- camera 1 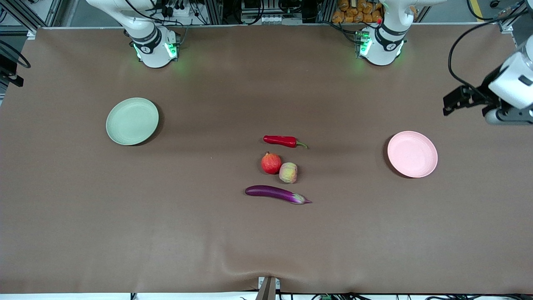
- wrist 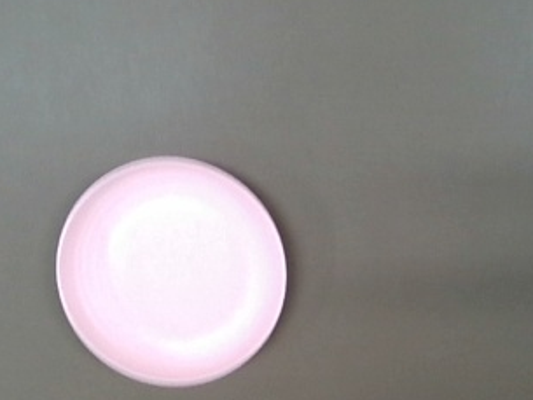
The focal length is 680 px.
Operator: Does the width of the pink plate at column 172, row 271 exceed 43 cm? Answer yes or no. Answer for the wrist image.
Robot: No.
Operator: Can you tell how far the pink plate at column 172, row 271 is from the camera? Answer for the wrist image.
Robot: 59.9 cm.
